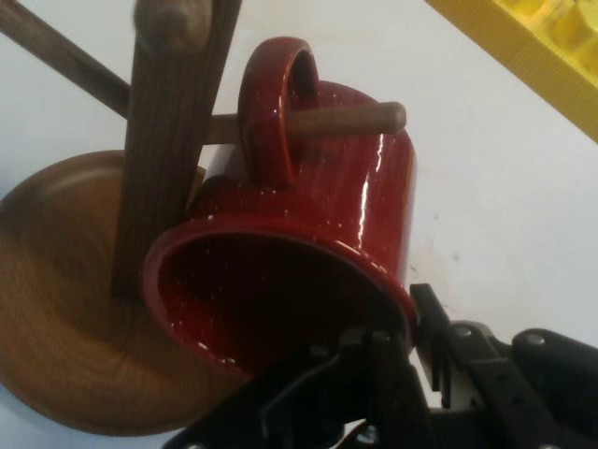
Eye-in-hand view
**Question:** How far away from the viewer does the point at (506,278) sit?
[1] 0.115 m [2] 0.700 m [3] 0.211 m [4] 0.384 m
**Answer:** [4] 0.384 m

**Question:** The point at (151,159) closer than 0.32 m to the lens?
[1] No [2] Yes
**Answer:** [2] Yes

